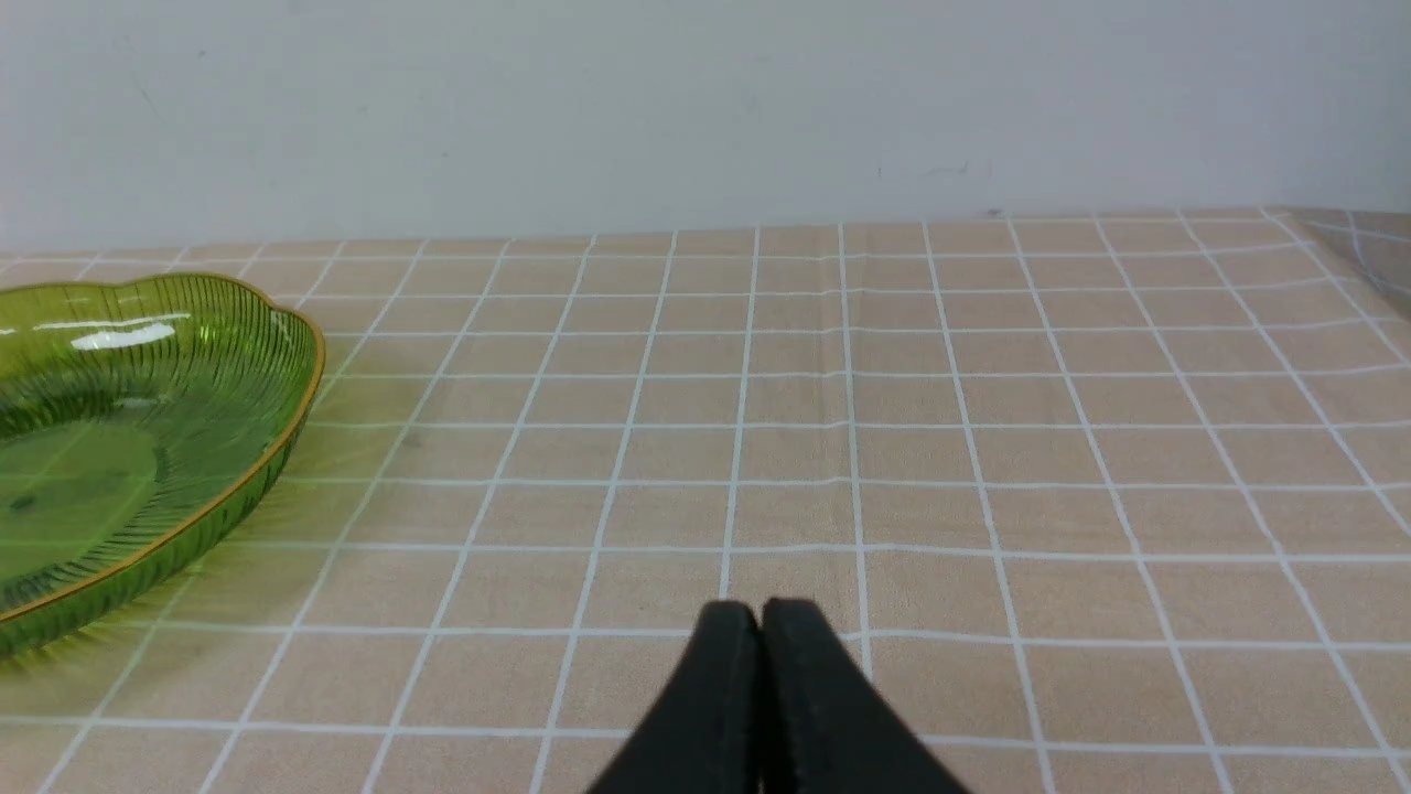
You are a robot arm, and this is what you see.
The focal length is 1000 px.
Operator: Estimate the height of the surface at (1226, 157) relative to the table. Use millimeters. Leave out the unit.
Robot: 31
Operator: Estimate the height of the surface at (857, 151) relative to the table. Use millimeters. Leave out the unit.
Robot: 44
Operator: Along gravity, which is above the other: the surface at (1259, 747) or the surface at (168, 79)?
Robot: surface at (168, 79)
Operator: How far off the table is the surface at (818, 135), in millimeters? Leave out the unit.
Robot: 55
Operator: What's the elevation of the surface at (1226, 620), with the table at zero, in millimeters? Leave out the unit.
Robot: 0
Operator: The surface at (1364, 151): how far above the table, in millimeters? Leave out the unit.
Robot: 32
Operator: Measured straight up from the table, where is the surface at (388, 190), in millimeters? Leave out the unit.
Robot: 32
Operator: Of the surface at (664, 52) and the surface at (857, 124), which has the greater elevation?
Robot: surface at (664, 52)
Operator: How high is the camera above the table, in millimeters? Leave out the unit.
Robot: 236
